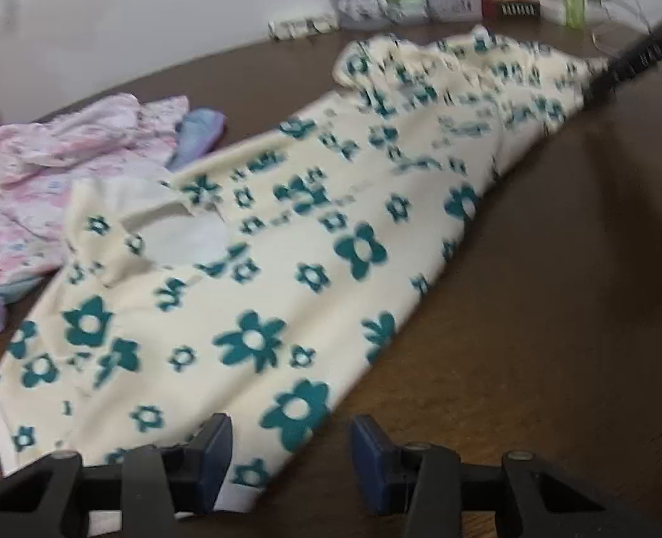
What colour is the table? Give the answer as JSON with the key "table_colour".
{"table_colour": "brown"}
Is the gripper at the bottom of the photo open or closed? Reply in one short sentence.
The gripper is open.
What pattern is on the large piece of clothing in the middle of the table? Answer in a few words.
Teal flowers on cream fabric
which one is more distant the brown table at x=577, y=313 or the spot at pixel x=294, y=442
the brown table at x=577, y=313
